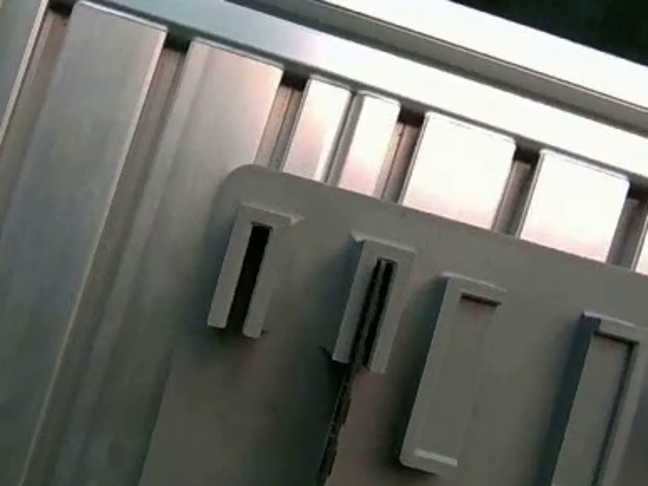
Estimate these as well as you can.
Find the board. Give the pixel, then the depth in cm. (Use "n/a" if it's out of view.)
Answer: (x=238, y=429), 20.4 cm
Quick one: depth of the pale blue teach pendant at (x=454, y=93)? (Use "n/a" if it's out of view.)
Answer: n/a
